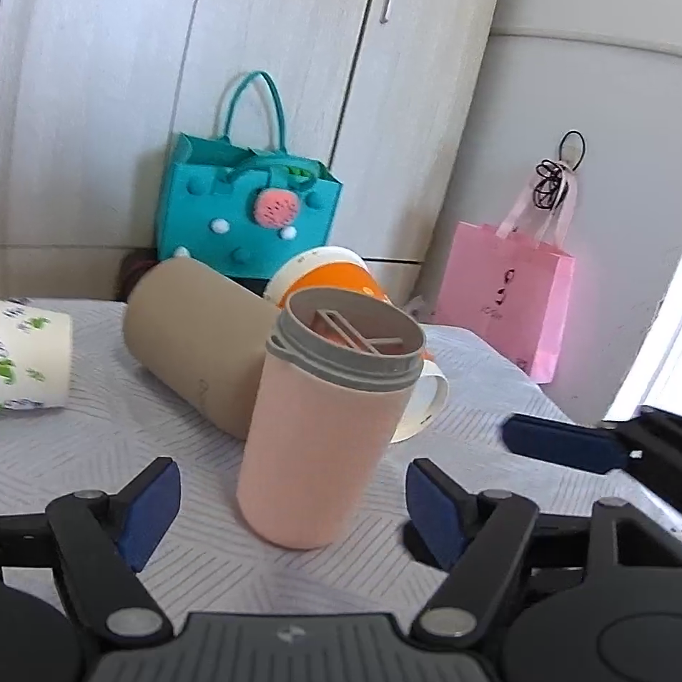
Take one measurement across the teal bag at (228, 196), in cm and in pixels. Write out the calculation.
True span ~ 26.6 cm
Opposite edges: (157, 243), (292, 155)
Apparent span = sqrt((292 - 157)**2 + (243 - 155)**2) = 161 px
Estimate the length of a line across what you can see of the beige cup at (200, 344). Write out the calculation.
True span ~ 7.1 cm
Opposite edges: (173, 390), (236, 283)
Apparent span = sqrt((236 - 173)**2 + (390 - 283)**2) = 124 px
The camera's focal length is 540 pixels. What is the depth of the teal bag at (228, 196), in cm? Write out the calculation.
Depth = focal length * true span / apparent span = 540 * 26.6 / 161 = 89.2 cm
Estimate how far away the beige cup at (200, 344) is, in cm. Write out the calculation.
Depth = focal length * true span / apparent span = 540 * 7.1 / 124 = 30.9 cm
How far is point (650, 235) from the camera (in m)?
0.749
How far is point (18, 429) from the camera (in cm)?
26.0
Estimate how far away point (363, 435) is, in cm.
20.1
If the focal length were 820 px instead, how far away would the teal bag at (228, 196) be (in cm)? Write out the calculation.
Depth = focal length * true span / apparent span = 820 * 26.6 / 161 = 135.5 cm
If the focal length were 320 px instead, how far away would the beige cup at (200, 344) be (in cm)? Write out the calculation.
Depth = focal length * true span / apparent span = 320 * 7.1 / 124 = 18.3 cm
